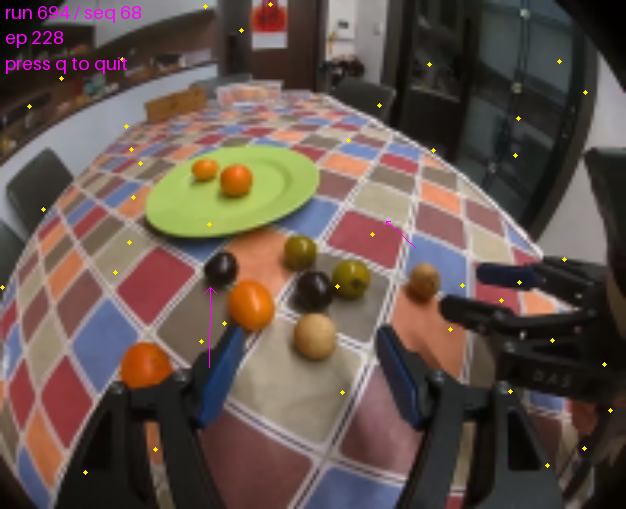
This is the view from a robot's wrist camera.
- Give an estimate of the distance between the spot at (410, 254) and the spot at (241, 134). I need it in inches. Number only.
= 17.0
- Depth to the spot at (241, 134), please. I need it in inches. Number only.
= 17.7
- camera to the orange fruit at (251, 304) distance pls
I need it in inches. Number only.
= 5.9
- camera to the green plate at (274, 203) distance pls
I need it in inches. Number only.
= 9.8
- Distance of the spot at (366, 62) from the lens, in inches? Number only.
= 59.5
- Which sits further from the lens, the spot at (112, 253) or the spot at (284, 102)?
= spot at (284, 102)
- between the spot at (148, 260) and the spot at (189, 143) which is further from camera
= spot at (189, 143)
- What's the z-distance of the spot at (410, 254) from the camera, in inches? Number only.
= 8.6
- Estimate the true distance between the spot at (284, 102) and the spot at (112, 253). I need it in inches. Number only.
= 31.2
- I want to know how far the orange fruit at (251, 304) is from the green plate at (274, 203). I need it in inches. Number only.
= 5.3
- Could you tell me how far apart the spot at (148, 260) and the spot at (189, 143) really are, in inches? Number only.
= 14.2
